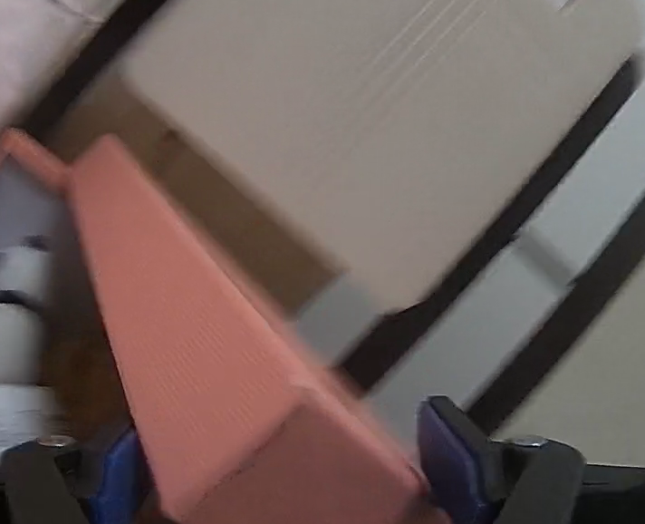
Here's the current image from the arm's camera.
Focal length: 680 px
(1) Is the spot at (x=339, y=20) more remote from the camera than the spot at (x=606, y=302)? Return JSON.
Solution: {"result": false}
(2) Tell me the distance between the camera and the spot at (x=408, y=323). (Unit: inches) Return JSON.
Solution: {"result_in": 21.1}
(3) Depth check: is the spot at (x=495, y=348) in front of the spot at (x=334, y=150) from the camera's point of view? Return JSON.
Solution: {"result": false}
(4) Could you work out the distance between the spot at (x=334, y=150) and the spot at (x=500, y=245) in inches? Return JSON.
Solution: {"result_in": 6.6}
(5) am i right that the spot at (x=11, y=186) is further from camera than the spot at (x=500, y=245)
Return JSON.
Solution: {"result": false}
